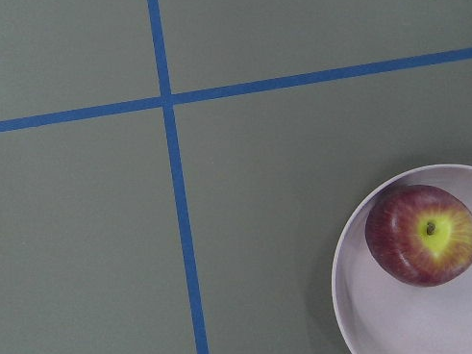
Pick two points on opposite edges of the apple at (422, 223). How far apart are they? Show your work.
Physical size ≈ 7.5 cm
Edge pixels: (422, 185), (422, 286)
Apparent size = 286 − 185 = 101 px
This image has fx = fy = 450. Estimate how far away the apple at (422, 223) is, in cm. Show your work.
Distance = focal length × physical size ÷ apparent size = 450 × 7.5 ÷ 101 = 33.4 cm
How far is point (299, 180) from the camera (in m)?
0.41
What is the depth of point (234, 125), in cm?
41.5
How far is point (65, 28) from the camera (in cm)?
43.1
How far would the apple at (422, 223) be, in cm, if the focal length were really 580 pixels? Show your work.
Distance = focal length × physical size ÷ apparent size = 580 × 7.5 ÷ 101 = 43.1 cm
